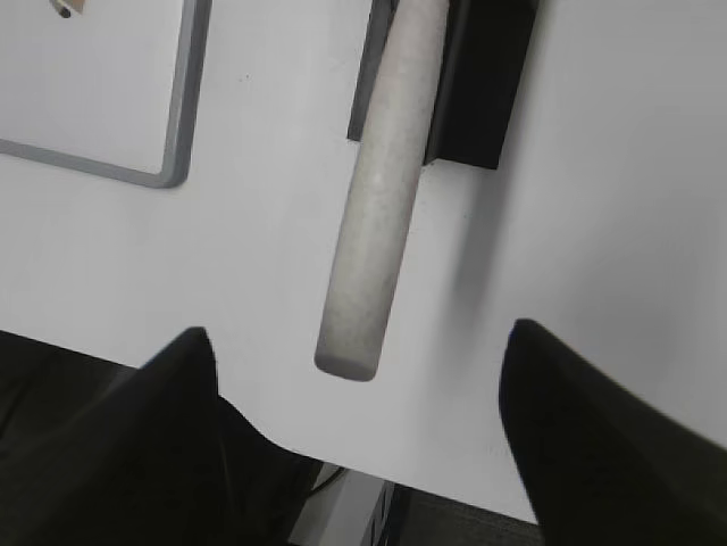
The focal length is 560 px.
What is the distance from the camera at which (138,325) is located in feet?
1.091

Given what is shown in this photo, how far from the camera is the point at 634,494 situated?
0.073 meters

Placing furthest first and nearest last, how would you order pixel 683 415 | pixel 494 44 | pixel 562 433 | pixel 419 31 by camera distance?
pixel 683 415 > pixel 494 44 > pixel 419 31 > pixel 562 433

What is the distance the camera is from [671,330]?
28.6 centimetres

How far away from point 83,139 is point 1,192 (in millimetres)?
66

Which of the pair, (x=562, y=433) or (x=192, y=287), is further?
(x=192, y=287)

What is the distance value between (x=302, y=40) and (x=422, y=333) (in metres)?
0.167

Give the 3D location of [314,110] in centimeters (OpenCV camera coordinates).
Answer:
(-2.7, -7.4, 29.2)

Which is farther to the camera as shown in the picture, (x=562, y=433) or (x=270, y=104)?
(x=270, y=104)

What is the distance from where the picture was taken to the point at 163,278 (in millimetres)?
324

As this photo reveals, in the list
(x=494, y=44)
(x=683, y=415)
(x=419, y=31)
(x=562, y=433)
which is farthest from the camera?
(x=683, y=415)

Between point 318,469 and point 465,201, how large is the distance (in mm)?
186

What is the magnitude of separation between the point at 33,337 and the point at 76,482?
0.326m

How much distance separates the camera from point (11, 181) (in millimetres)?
326

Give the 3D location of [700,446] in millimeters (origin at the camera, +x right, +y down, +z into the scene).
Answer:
(44, 26, 74)

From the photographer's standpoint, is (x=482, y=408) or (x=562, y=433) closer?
(x=562, y=433)

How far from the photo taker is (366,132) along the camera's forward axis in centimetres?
15.6

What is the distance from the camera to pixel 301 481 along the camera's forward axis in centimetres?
34.2

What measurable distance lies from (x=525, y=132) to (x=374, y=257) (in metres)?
0.155

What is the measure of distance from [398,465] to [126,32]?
0.918 feet

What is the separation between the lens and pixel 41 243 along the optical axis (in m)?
0.331

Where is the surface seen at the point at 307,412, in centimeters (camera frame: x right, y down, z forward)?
(-3.4, 9.4, 32.7)

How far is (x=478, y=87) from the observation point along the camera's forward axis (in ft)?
0.898
